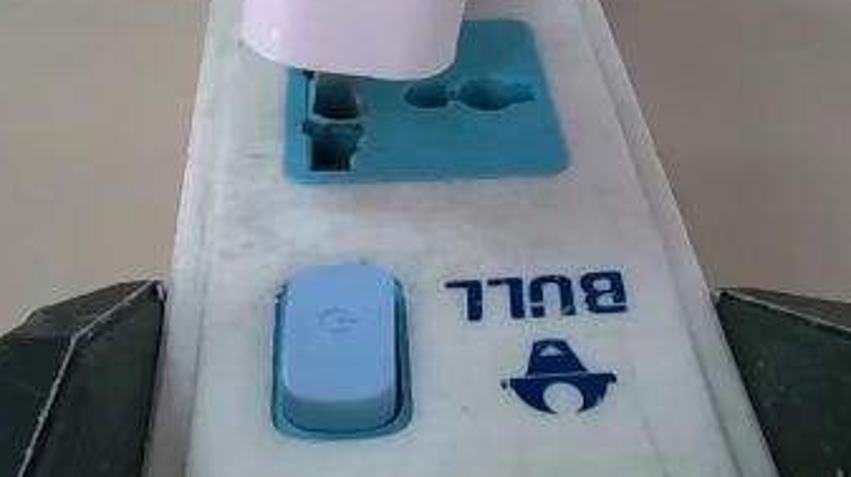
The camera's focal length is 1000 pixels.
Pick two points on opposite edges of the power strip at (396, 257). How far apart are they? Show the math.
Actual span ~ 5.6 cm
Edge pixels: (168, 336), (659, 166)
Span in pixels = sqrt((659 - 168)**2 + (336 - 166)**2) = 520 px
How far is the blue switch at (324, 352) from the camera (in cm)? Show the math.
Actual span ~ 1.1 cm
Edge pixels: (276, 352), (402, 352)
Span in pixels = 402 - 276 = 126 px
Depth = focal length * actual span / span in pixels = 1000 * 1.1 / 126 = 8.7 cm
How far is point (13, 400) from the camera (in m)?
0.070
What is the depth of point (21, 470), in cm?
6.4
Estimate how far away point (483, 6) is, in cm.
13.2
